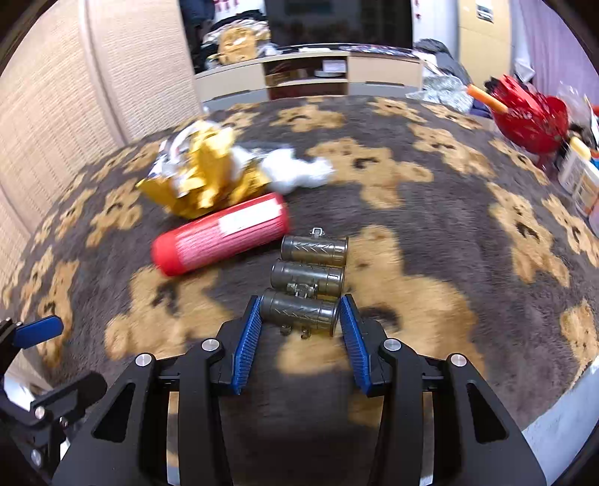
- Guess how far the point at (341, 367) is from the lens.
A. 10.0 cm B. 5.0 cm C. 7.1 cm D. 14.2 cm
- A
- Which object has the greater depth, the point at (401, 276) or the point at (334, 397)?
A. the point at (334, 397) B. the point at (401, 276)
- B
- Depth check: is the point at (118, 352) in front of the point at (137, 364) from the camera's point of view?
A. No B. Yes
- A
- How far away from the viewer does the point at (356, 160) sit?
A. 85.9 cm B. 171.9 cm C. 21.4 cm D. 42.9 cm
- C
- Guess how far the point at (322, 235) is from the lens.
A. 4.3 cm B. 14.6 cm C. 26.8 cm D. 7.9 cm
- B
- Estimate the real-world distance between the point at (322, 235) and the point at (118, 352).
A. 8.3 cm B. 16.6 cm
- B
